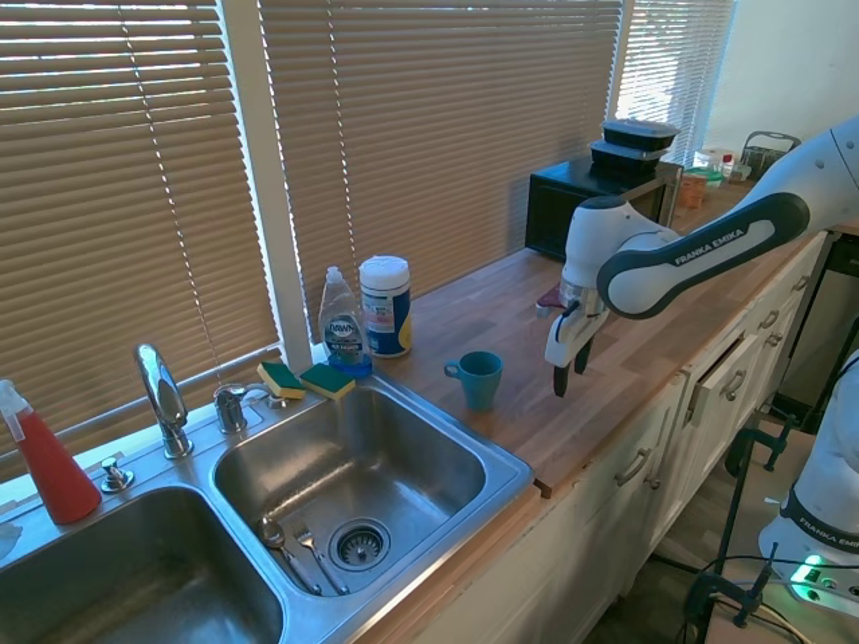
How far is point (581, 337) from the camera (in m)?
0.91
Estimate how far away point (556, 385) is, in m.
0.96
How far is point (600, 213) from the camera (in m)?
0.79
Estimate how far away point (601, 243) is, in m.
0.81
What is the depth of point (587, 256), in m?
0.82
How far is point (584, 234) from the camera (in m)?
0.81
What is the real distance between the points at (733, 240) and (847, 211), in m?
0.12
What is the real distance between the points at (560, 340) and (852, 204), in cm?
39.9
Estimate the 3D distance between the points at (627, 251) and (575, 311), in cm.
15.8
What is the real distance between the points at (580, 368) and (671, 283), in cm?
34.9
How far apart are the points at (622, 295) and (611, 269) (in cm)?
4.0
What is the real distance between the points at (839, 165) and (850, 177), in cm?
1.8
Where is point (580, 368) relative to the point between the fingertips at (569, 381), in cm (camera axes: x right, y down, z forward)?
2.6, -2.3, 2.1
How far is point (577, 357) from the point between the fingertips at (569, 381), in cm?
5.0
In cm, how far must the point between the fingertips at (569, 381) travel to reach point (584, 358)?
5.1
